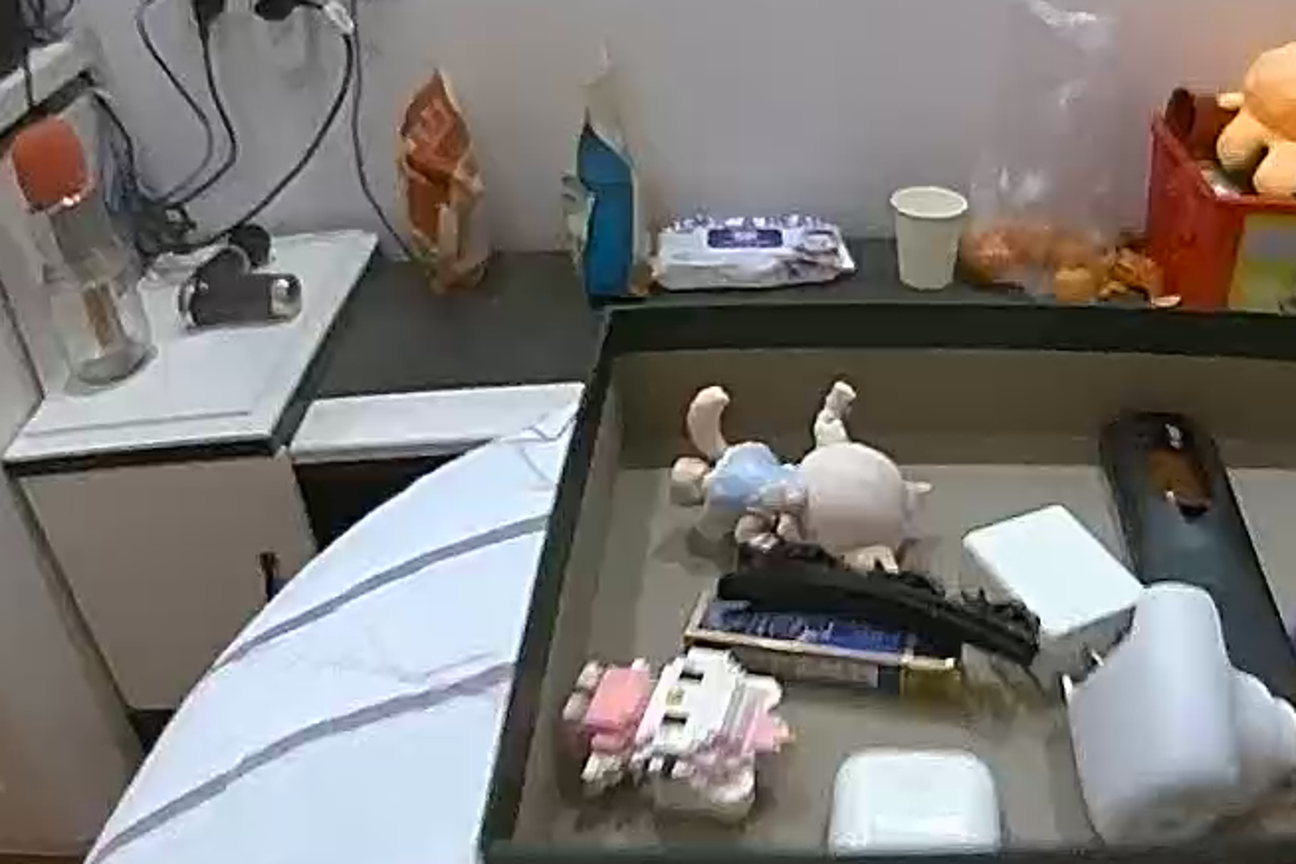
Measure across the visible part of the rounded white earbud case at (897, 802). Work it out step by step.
Real size ≈ 4.2 cm
Endpoints: (831, 802), (999, 802)
Size in pixels = 999 - 831 = 168 px
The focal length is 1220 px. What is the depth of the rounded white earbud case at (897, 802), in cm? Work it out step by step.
Distance from the camera = focal length × real size / size in pixels = 1220 × 4.2 / 168 = 30.5 cm
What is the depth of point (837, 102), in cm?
116.8
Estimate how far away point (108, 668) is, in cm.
117.3
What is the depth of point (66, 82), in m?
1.04
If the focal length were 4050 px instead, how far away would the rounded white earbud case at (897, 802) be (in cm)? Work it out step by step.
Distance from the camera = focal length × real size / size in pixels = 4050 × 4.2 / 168 = 101.2 cm
